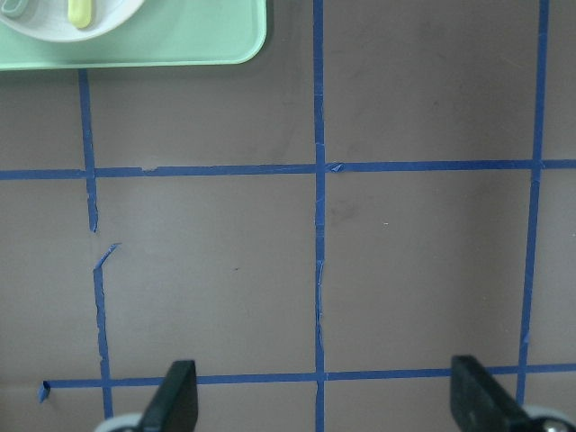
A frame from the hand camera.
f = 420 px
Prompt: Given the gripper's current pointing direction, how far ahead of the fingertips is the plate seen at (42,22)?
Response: 277 mm

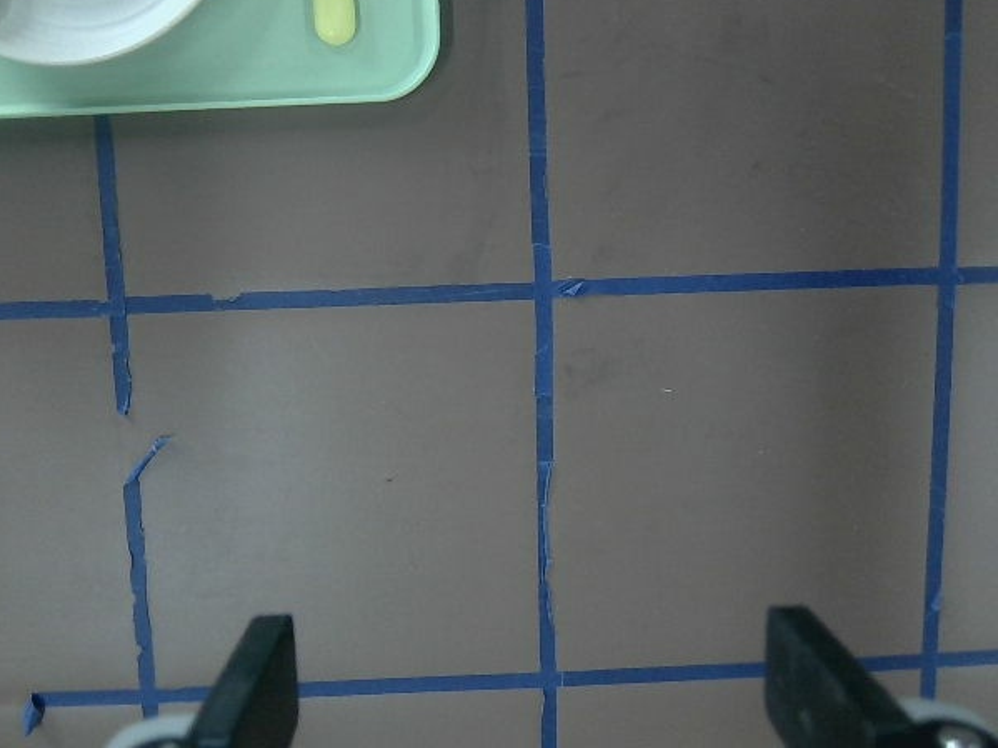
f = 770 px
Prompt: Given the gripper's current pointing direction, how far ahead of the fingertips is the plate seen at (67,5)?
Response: 280 mm

